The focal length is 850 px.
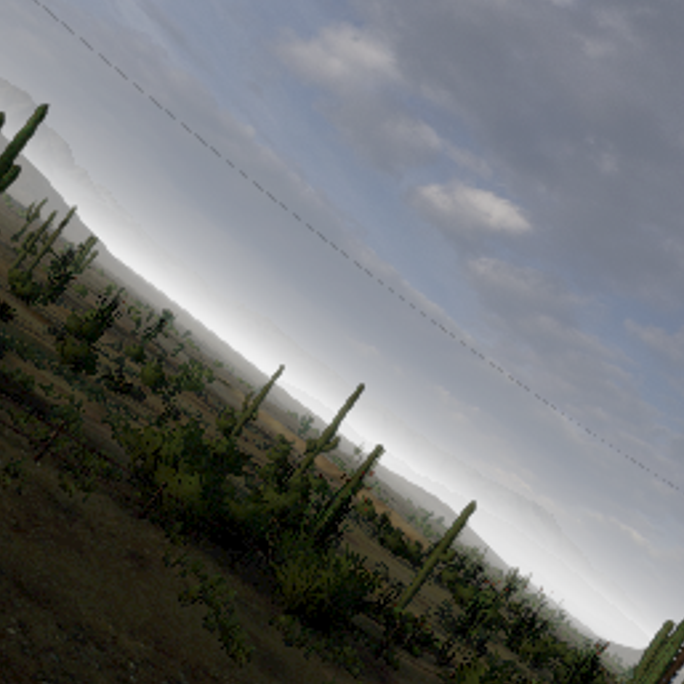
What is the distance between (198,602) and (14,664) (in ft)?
21.9

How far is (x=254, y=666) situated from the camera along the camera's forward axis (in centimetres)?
1416

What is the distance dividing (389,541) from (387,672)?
143ft

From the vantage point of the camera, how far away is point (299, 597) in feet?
59.5

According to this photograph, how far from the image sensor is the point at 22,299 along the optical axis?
58.0m

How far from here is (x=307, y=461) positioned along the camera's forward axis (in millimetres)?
63867

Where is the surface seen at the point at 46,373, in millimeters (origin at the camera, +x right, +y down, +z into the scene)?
(-11537, 1311, 32615)

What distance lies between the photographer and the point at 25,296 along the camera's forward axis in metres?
57.4

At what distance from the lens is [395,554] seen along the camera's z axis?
2507 inches

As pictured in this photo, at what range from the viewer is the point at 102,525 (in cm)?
1518

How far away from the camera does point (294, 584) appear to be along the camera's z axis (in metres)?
18.8

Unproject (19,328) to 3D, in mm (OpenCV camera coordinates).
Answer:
(-16164, -568, 41993)

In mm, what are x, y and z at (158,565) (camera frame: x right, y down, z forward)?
(-3395, 4116, 15294)

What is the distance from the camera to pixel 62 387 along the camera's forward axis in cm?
3218
